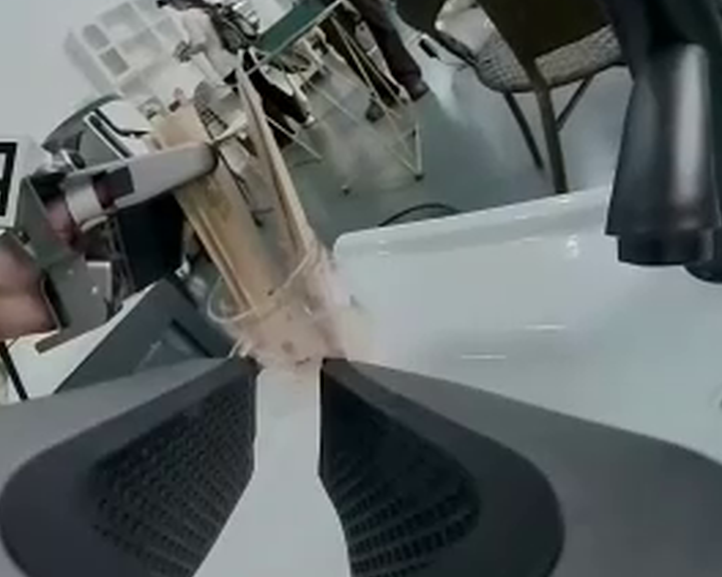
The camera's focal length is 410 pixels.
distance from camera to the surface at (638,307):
8 in
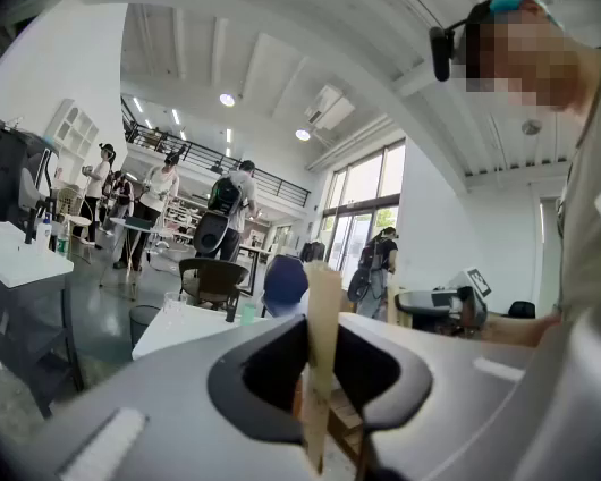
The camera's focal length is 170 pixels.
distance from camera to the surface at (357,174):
196 in
